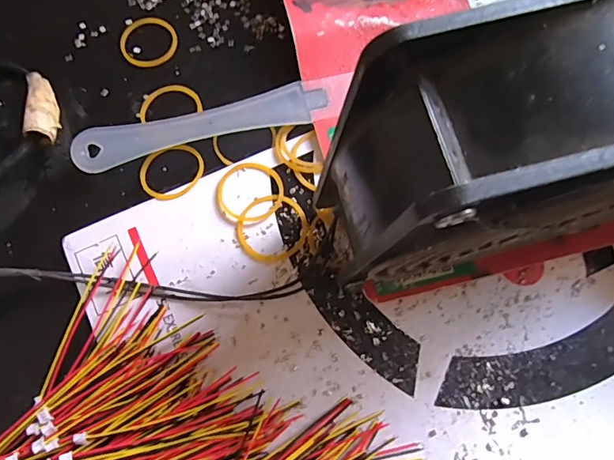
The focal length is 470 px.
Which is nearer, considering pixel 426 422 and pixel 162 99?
pixel 426 422

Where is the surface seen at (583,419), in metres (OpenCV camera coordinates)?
(0.108, 0.075, 0.194)

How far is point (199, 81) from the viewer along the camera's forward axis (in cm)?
23.5

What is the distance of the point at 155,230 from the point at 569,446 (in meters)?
0.19

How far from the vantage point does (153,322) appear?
7.70 inches

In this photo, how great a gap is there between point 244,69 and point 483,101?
158mm

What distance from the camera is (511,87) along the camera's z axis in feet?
0.34

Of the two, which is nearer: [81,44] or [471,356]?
[471,356]

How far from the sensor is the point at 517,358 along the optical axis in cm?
20.0

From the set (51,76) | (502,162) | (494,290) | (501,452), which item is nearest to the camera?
(502,162)

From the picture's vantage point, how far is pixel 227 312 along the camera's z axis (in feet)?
0.65

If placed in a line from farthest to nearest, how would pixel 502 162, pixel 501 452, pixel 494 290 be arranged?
pixel 494 290, pixel 501 452, pixel 502 162

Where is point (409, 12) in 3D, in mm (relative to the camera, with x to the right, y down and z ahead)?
(50, -109, 240)

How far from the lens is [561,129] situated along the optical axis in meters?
0.10

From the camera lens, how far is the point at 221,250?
0.20 metres

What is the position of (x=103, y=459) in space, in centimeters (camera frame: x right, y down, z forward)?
(-7.4, 8.3, 16.4)

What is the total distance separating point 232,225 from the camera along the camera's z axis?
0.683ft

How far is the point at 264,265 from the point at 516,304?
109 millimetres

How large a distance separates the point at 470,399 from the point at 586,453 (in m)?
0.05

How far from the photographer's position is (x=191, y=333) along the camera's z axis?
196mm

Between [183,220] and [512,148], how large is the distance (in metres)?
0.14

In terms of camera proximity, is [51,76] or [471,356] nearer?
[471,356]

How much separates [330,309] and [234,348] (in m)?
0.04
